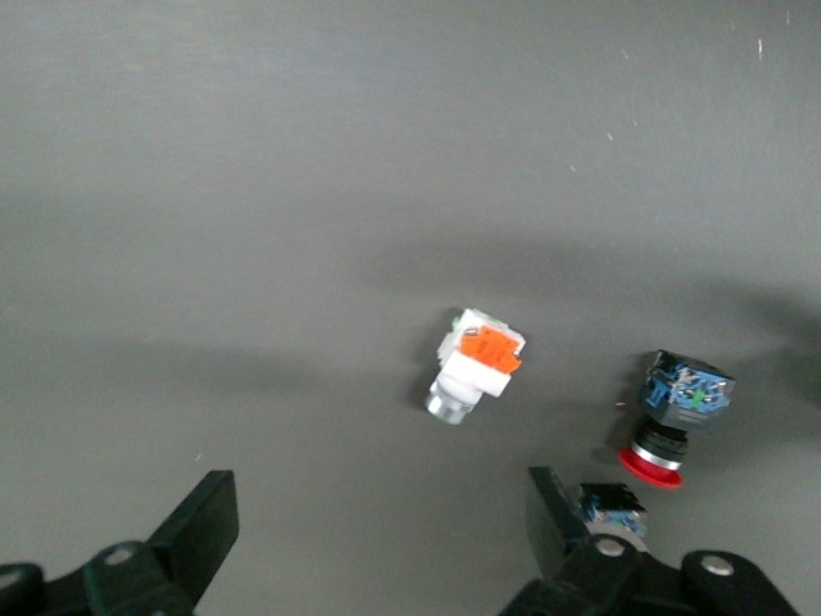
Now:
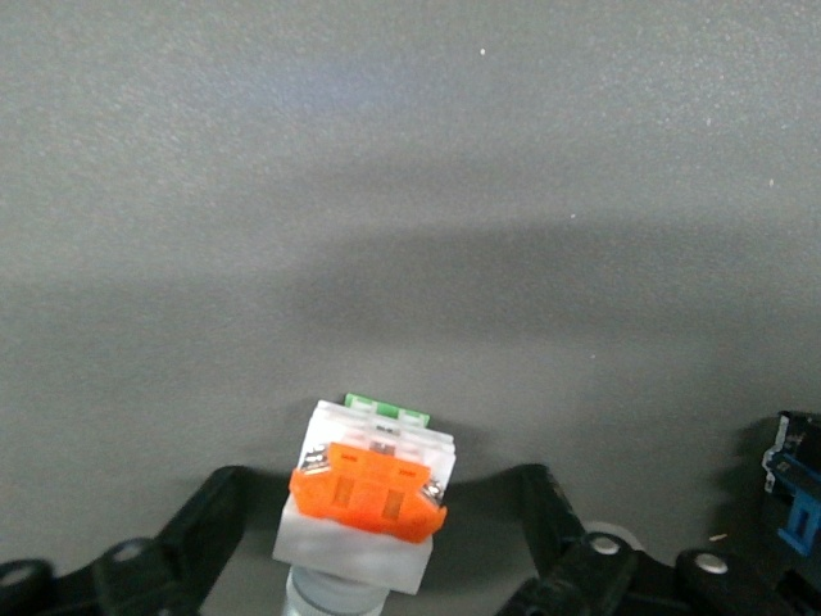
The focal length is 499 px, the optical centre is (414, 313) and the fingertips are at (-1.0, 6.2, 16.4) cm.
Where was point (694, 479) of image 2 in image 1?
[616, 374]
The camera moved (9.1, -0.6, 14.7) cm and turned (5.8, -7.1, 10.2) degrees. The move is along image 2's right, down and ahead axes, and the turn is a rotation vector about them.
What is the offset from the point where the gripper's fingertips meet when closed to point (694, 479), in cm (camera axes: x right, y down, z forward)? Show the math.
In image 1: (616, 374)
Lens distortion: small
Without the rotation = (616, 374) rotated by (-5.8, 7.1, -10.2) degrees = (709, 386)
Disparity in y = 386 - 479 = -93 px
Pixels from centre = 386 - 313 = 73 px
Depth = (focal length × move down - pixels from centre × move ahead) / disparity = (499 × (-0.6) - 73 × 14.7) / (-93) = (-299.4 - 1073.1) / (-93) = -1372.5 / (-93) = 14.8 cm
Right of the camera ≈ 8.5 cm
Down from the camera ≈ 4.9 cm
From the fingertips = (right, down, depth) - fingertips = (8.5, 4.9, 14.8) - (-1.0, 6.2, 16.4) = (9.5, -1.3, -1.6) cm
Would closing now pinch that exact spot? no
